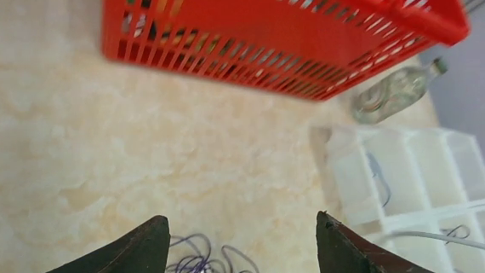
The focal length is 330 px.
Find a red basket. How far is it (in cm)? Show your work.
Pixel: (320, 49)
Endpoints: (102, 37), (465, 37)
Apparent span = 465 - 102 = 363 px
Real span: about 43.9 cm
Distance = focal length * real span / apparent span = 330 * 43.9 / 363 = 39.9 cm
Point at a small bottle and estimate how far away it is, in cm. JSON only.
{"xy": [390, 95], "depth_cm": 56.6}
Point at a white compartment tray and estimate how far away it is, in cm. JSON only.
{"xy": [405, 188], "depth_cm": 55.6}
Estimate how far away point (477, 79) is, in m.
0.793
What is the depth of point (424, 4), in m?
0.459
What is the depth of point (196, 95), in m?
0.484
